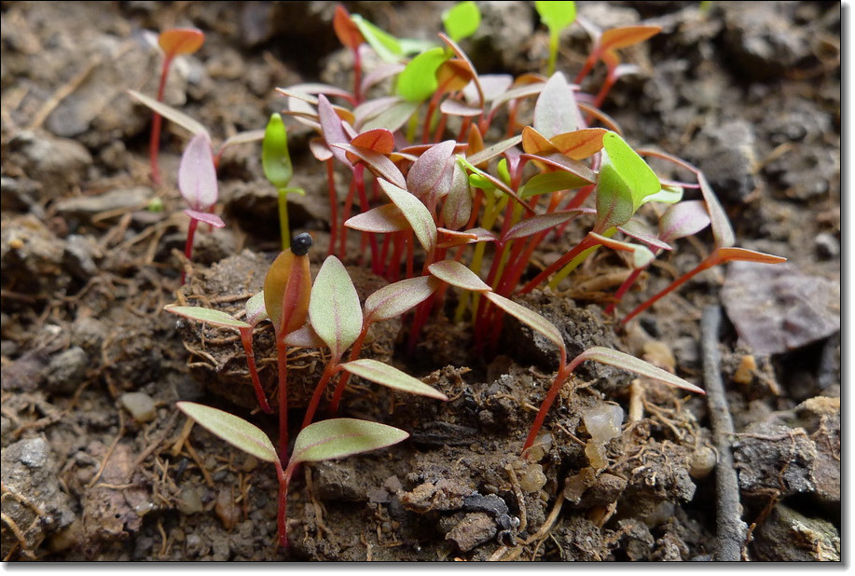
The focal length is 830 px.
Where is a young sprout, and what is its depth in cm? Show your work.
Pixel: (303, 446)
Edges: (178, 407), (404, 439)
Span in the image = √((404 - 178)² + (439 - 407)²) = 228 px
True span ≈ 2.7 cm
Distance = focal length · true span / span in the image = 830 · 2.7 / 228 = 9.8 cm
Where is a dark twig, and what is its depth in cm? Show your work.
Pixel: (723, 445)
Edges: (708, 308), (734, 561)
Span in the image = √((734 - 708)² + (561 - 308)²) = 254 px
True span ≈ 3.5 cm
Distance = focal length · true span / span in the image = 830 · 3.5 / 254 = 11.4 cm
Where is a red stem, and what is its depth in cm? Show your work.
Pixel: (158, 123)
Edges: (152, 181), (167, 54)
Span in the image = √((167 - 152)² + (181 - 54)²) = 128 px
True span ≈ 2.2 cm
Distance = focal length · true span / span in the image = 830 · 2.2 / 128 = 14.3 cm
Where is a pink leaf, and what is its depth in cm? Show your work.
Pixel: (198, 173)
Edges: (197, 134), (199, 211)
Span in the image = √((199 - 197)² + (211 - 134)²) = 77 px
True span ≈ 1.1 cm
Distance = focal length · true span / span in the image = 830 · 1.1 / 77 = 11.9 cm
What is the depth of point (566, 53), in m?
0.155
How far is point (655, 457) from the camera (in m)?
0.110
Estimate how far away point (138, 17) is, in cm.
16.1
